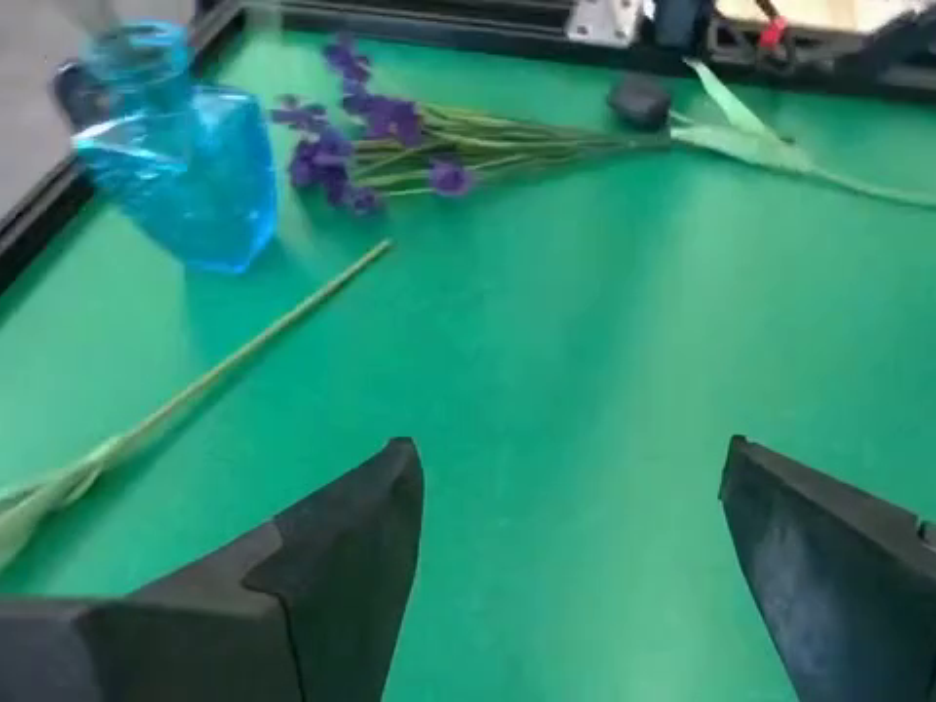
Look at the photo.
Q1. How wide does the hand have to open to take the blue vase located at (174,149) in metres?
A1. 0.082 m.

